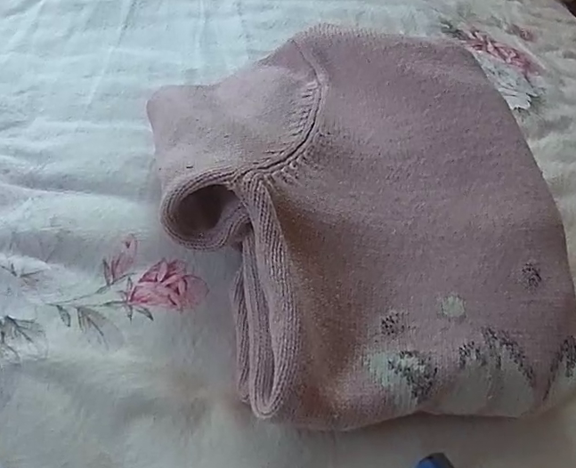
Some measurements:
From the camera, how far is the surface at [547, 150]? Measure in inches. About 19.1 inches.
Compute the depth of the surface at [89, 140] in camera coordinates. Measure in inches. About 15.2 inches.
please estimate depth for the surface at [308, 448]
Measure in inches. About 9.9 inches.
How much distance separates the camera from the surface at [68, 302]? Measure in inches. About 11.2 inches.
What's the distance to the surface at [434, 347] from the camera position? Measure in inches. About 10.4 inches.
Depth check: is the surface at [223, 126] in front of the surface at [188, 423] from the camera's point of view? No.
